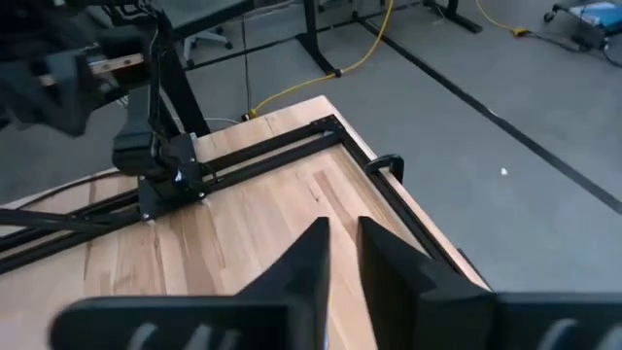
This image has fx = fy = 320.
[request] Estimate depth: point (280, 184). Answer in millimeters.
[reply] 647 mm.
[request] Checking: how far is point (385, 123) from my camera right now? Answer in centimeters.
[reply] 216 cm.
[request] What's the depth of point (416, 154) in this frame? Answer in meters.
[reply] 1.94 m.
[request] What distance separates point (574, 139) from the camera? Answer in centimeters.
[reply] 192 cm.
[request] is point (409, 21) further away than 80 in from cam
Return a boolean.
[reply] True
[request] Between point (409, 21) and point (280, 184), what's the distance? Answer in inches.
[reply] 125 in.
